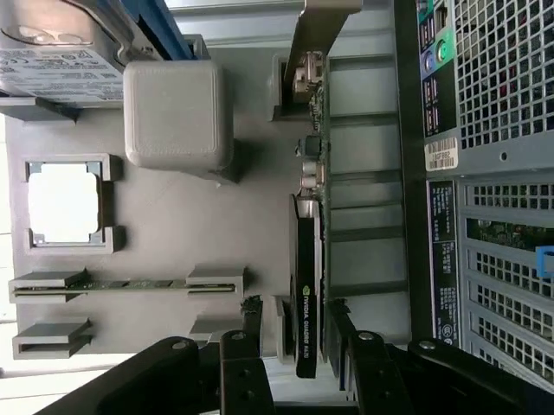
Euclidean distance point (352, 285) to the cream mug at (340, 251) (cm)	Cream mug not visible
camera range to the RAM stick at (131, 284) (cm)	22.3
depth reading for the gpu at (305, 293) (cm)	15.9
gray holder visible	Y
